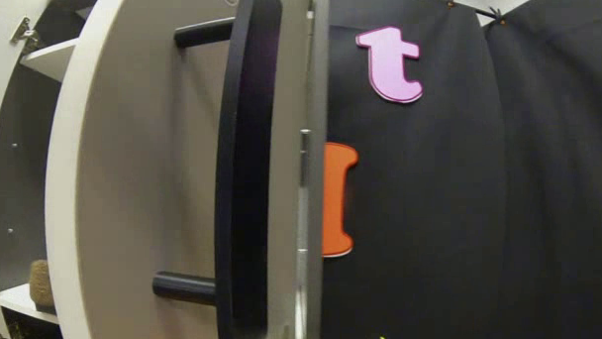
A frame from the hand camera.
**Question:** Check whether the distance from the camera to the surface at [471, 67] is below 200cm.
**Answer:** yes

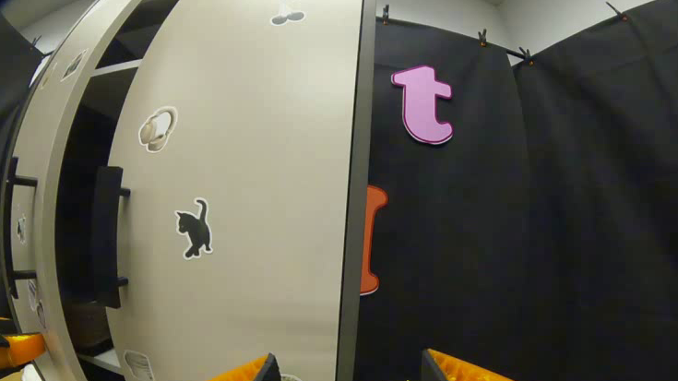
**Question:** Check whether the distance from the camera to the surface at [296, 258] is below 34cm.
**Answer:** yes

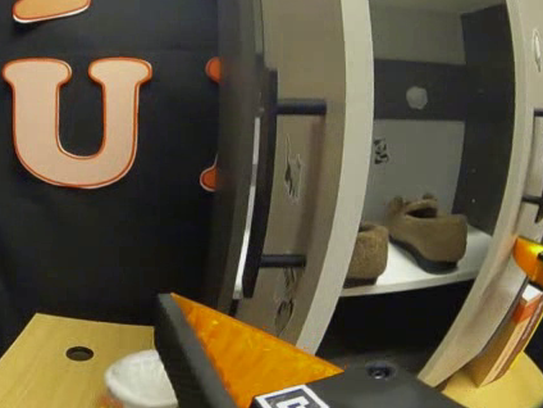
**Question:** Check whether the distance from the camera to the surface at [311, 375] is below 20cm.
**Answer:** yes

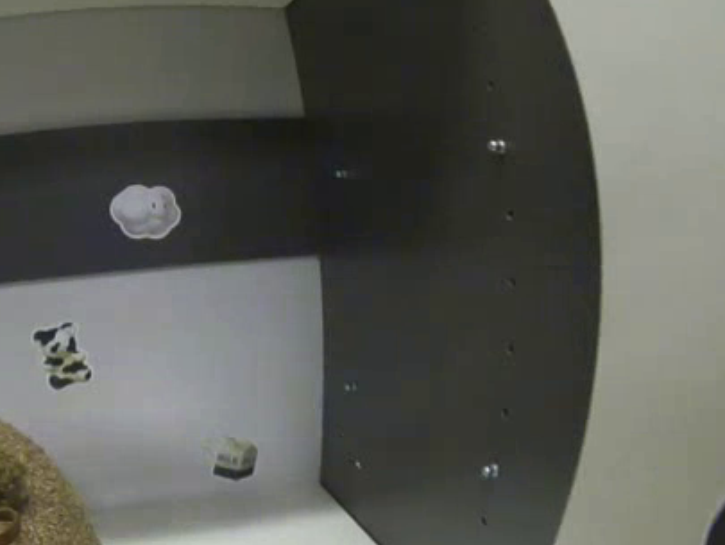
**Question:** Check whether the distance from the camera to the surface at [63, 151] is below 90cm.
**Answer:** yes

